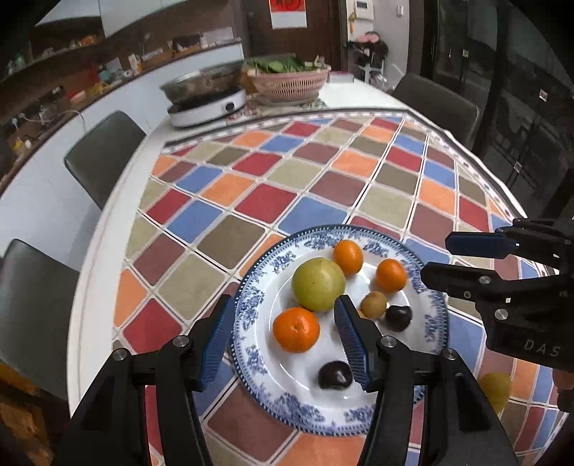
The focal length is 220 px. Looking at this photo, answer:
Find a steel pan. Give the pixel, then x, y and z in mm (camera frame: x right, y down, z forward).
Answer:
(205, 91), at (-211, -405, 457)

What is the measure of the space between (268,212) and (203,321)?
21.7 cm

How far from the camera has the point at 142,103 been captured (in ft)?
3.787

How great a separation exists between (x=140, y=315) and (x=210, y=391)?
128 millimetres

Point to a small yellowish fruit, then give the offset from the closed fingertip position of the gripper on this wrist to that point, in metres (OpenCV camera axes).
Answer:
[373,305], offset (0.080, 0.020, 0.051)

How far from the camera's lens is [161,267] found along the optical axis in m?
0.257

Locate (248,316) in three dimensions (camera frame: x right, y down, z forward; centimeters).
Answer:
(-3.5, 6.9, 20.0)

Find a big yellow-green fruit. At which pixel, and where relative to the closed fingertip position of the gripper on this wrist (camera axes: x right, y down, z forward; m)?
[318, 284], offset (0.029, -0.001, 0.050)

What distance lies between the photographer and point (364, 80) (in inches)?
58.04

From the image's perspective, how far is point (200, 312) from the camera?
0.217 metres

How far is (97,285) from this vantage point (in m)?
0.245

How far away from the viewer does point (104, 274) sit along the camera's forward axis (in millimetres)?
258

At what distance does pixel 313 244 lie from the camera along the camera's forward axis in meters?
0.243

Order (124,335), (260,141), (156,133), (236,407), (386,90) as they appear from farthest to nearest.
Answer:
(386,90), (156,133), (260,141), (124,335), (236,407)

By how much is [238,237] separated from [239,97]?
18.68 inches

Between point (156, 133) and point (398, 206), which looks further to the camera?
point (156, 133)

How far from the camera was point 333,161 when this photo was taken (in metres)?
0.353

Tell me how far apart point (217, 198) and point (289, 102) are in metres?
0.406

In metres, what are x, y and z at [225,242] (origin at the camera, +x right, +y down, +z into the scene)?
(-0.074, -0.002, 0.270)

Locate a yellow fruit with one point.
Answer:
[495,389]

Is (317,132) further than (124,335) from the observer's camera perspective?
Yes

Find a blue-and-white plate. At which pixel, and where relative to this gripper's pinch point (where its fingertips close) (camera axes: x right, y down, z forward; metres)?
[248,308], offset (-0.035, 0.028, 0.074)
